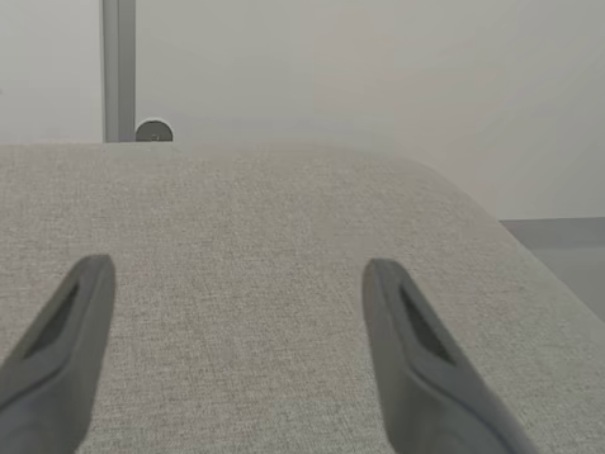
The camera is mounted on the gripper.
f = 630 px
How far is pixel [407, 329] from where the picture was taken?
9.1 centimetres
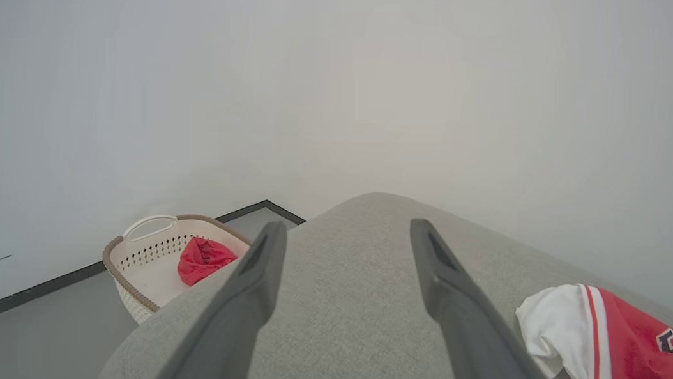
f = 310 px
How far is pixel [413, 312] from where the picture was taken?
29.9 centimetres
